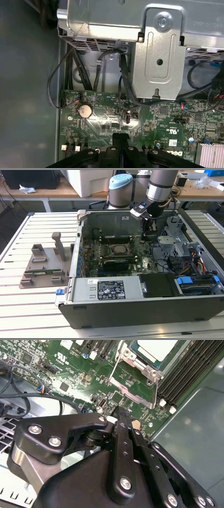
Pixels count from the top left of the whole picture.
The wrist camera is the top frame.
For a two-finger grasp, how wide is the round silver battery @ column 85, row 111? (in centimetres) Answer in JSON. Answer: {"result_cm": 2.1}
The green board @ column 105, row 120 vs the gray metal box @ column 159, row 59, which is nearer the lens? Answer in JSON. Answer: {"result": "gray metal box"}
